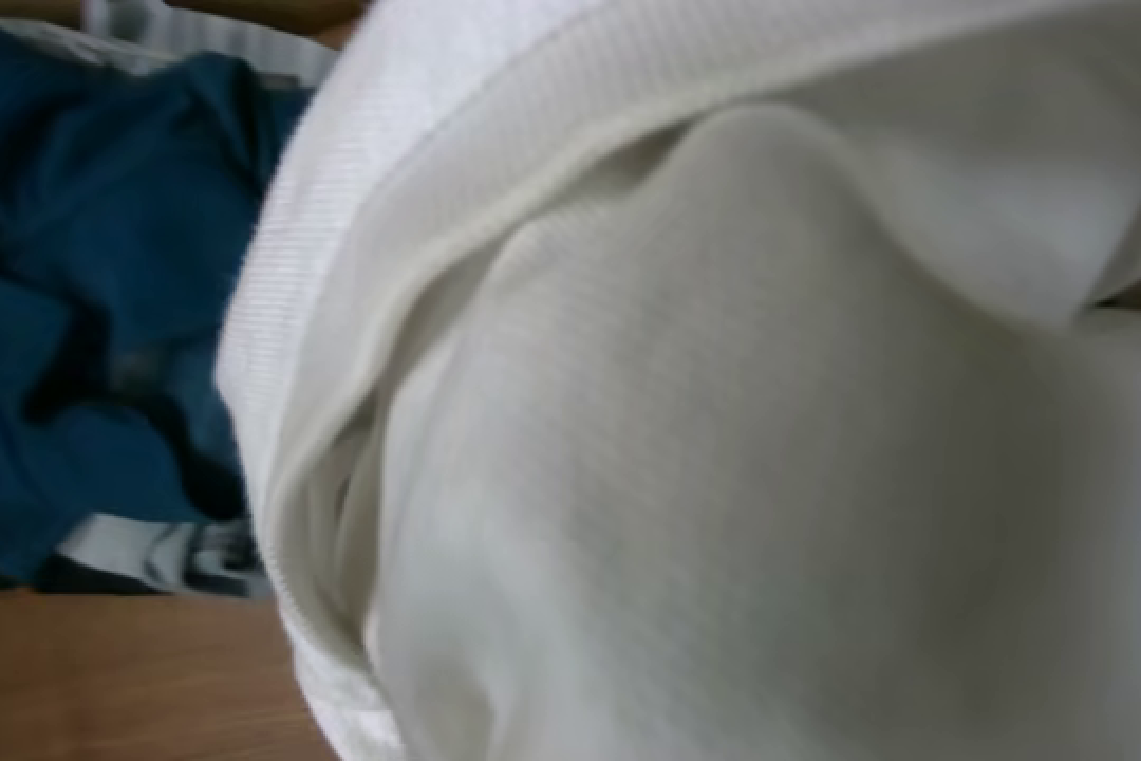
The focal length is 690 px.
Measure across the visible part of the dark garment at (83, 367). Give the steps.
Physical size ≈ 22.7 cm
Edges: (59, 544), (123, 75)
Size in the image = sqrt((123 - 59)^2 + (544 - 75)^2) = 473 px
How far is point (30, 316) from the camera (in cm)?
28.2
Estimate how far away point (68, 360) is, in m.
0.281
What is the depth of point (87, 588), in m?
0.368
